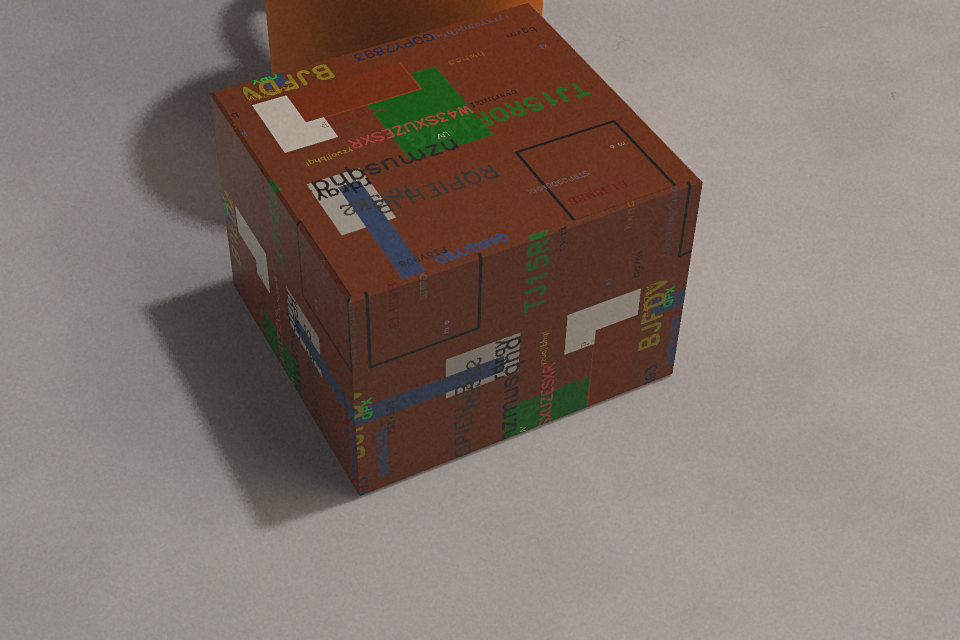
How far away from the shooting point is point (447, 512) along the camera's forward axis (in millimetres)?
337

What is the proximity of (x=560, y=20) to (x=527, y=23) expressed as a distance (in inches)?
4.39

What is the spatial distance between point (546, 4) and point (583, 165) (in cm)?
16.5

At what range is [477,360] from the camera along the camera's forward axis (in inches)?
12.90

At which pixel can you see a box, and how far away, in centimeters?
(453,238), 31.0 centimeters

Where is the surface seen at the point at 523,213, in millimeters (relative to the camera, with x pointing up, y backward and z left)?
(22, -316, -9)

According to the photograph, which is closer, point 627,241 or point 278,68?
point 627,241

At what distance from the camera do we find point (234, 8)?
47.4cm

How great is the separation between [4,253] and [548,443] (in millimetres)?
150

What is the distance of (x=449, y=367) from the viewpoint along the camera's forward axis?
12.79 inches

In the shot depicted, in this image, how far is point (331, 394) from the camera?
332mm

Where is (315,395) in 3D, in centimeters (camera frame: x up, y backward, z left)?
(-1.7, -34.6, 3.7)

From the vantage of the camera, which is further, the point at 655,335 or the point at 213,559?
the point at 655,335

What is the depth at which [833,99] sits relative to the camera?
447 mm

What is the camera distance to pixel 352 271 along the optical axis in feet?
0.99

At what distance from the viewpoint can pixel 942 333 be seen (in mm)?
380

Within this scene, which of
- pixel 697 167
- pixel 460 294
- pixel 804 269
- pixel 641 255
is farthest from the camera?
pixel 697 167

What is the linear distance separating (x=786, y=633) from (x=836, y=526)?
31mm
